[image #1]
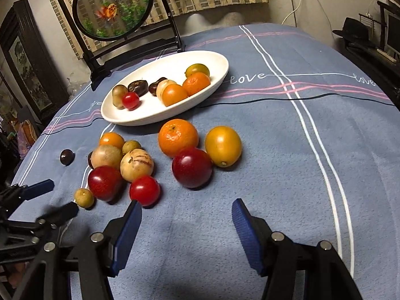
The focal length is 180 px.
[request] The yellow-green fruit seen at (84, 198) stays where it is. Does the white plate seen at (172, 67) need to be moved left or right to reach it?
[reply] left
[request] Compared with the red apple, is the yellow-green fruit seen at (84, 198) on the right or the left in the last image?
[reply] left
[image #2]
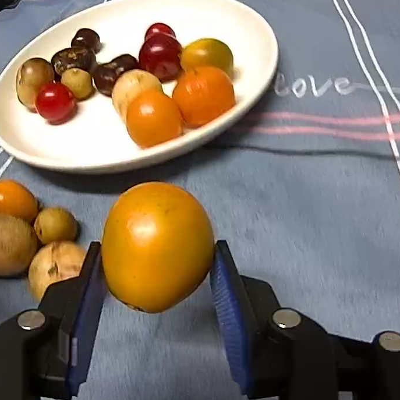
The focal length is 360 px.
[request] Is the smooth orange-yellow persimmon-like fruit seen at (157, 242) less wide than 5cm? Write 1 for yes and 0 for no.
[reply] 1
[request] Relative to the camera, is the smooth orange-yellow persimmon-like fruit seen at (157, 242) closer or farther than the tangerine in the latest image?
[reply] closer
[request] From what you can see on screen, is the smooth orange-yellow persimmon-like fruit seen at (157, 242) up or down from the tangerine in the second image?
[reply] down
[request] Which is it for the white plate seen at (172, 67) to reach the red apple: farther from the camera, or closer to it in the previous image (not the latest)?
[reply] closer
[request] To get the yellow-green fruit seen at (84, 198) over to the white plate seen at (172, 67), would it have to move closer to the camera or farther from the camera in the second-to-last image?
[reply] farther
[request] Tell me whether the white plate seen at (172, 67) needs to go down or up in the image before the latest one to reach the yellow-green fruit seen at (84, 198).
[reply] down
